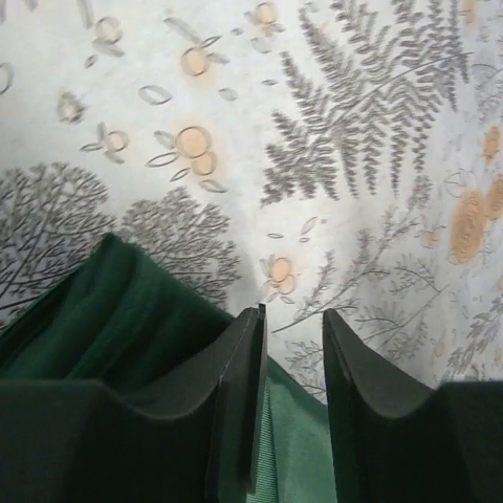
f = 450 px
the cloth at pixel (x=340, y=152) horizontal offset from tool tip (centimeters) = 2.0 to the right
the cloth at pixel (x=340, y=152) forward separation from the gripper tips along the approach axis (centimeters) = 7.2
